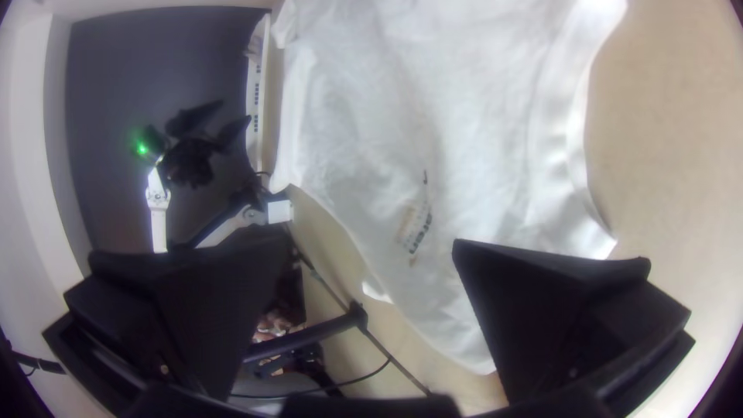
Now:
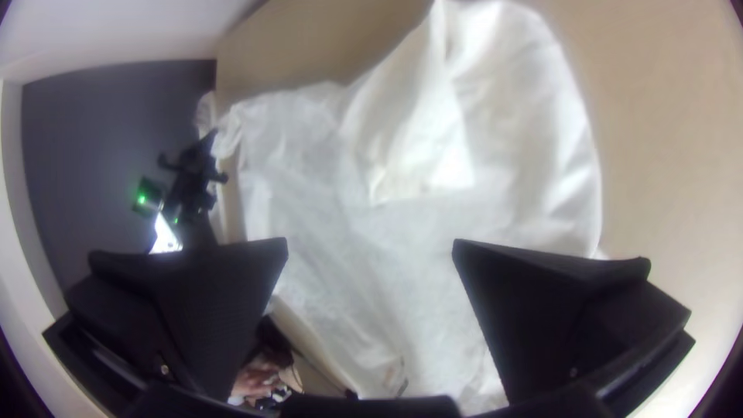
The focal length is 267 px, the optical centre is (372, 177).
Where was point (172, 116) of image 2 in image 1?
[222, 57]
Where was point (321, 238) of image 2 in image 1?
[355, 71]
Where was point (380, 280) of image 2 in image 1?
[409, 79]
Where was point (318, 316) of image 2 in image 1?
[337, 178]
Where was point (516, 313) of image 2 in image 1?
on the gripper
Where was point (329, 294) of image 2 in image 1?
[353, 137]
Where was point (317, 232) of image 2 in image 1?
[352, 65]
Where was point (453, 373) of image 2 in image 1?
[490, 194]
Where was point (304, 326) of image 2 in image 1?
[321, 218]
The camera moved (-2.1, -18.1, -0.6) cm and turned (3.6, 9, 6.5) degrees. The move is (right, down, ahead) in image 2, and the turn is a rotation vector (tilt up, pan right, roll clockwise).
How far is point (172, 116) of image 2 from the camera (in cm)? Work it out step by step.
In image 1: (222, 57)
Lens distortion: too large to triangulate
Depth ≈ 121.4 cm
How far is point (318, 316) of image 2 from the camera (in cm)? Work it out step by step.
In image 1: (337, 178)
Lens distortion: too large to triangulate
Depth ≈ 36.3 cm
